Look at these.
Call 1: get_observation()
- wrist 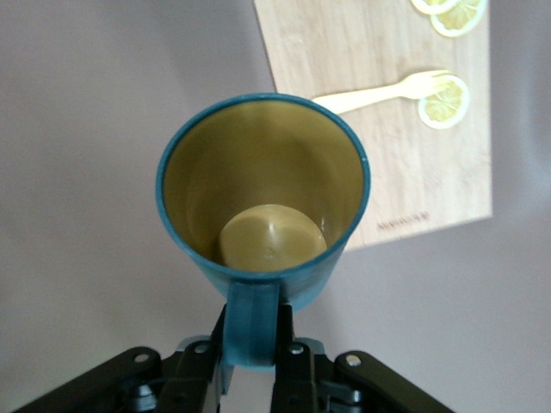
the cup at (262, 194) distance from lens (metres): 0.199
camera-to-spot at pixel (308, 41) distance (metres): 0.363
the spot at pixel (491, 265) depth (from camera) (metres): 0.498
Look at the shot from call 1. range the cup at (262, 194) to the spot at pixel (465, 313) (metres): 0.491
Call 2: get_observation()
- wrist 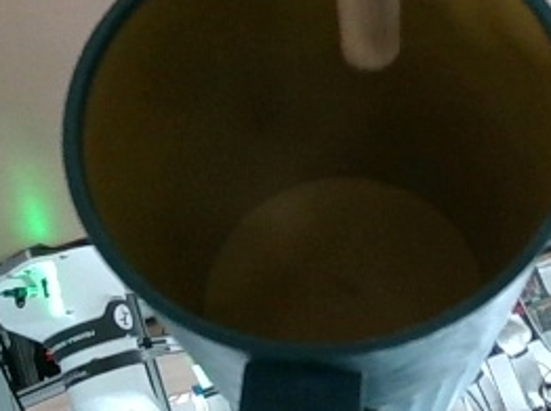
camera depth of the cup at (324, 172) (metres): 0.207
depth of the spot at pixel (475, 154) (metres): 0.175
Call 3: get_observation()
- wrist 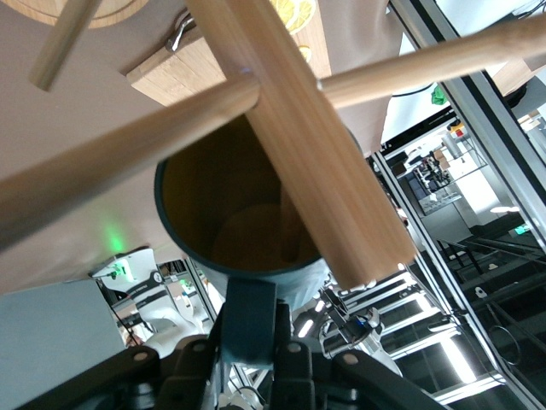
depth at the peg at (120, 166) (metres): 0.066
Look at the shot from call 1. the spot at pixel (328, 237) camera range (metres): 0.197
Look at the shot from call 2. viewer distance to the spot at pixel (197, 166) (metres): 0.180
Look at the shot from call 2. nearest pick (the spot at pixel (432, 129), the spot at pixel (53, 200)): spot at pixel (432, 129)
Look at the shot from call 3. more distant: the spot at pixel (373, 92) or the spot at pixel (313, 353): spot at pixel (313, 353)
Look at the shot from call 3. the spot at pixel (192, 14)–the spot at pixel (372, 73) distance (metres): 0.059
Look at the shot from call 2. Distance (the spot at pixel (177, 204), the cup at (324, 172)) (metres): 0.045
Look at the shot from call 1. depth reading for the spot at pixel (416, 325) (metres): 0.541
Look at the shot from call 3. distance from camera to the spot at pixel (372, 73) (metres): 0.092
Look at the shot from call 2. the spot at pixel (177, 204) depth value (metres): 0.178
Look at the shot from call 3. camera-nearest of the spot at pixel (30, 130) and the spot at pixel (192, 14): spot at pixel (192, 14)
